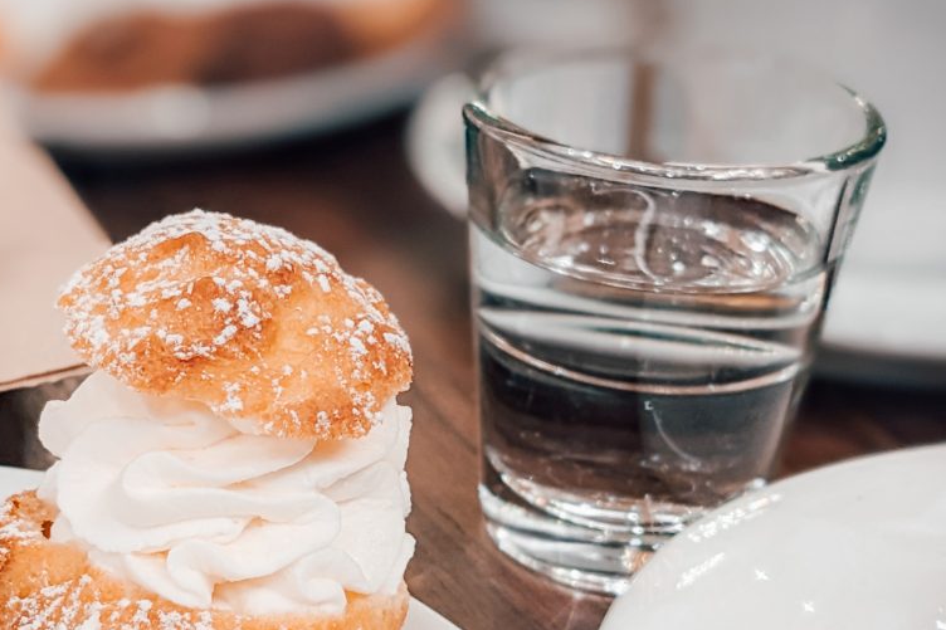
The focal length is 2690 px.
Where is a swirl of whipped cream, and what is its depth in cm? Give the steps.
Position in the image: (225, 503)
Edges: (54, 464), (413, 542)
Apparent span = sqrt((413 - 54)^2 + (542 - 464)^2) = 367 px
True span: about 4.9 cm
Depth = focal length * true span / apparent span = 2690 * 4.9 / 367 = 35.9 cm
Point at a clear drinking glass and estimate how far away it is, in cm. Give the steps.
Position in the image: (648, 287)
Edges: (566, 582), (713, 49)
Apparent span = sqrt((713 - 566)^2 + (582 - 49)^2) = 553 px
True span: about 8.6 cm
Depth = focal length * true span / apparent span = 2690 * 8.6 / 553 = 41.8 cm
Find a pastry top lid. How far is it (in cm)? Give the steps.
Position in the image: (240, 326)
Edges: (73, 279), (413, 376)
Apparent span = sqrt((413 - 73)^2 + (376 - 279)^2) = 354 px
True span: about 4.7 cm
Depth = focal length * true span / apparent span = 2690 * 4.7 / 354 = 35.7 cm
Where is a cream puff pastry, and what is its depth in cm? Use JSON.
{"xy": [208, 517], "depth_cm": 36.0}
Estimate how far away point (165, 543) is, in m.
0.36
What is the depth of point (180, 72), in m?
0.67
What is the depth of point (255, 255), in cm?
36.5
